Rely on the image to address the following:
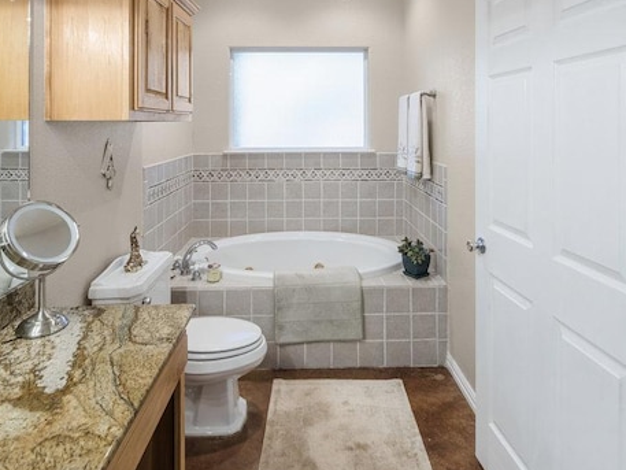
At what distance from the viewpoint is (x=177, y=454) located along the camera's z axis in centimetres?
148

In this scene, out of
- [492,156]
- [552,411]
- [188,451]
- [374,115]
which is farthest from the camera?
[374,115]

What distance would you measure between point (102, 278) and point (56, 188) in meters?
0.47

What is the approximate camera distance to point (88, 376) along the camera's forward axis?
1.17 metres

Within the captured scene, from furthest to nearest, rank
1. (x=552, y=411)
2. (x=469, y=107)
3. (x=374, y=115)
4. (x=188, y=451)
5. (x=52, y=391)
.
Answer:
(x=374, y=115) > (x=469, y=107) > (x=188, y=451) > (x=552, y=411) > (x=52, y=391)

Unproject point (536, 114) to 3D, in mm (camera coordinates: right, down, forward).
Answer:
(665, -359, 1650)

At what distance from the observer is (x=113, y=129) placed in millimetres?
2528

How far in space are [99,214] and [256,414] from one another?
3.89ft

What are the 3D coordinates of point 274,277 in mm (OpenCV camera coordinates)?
(-227, 251, 3272)

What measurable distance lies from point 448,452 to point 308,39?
328 centimetres

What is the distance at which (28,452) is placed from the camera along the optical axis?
34.2 inches

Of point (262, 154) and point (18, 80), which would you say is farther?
point (262, 154)

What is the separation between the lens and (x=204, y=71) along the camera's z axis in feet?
14.4

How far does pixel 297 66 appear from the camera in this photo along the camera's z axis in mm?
4540

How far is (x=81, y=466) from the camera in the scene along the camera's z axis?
836mm

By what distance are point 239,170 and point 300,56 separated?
1.06 m

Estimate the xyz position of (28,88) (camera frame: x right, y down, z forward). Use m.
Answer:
(-0.92, -0.47, 1.77)

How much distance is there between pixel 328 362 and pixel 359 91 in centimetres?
237

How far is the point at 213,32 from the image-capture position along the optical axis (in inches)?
171

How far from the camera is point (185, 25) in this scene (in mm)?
2643

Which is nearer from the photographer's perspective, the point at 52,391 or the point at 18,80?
the point at 52,391

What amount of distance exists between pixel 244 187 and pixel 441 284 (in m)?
1.95

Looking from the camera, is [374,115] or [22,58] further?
[374,115]
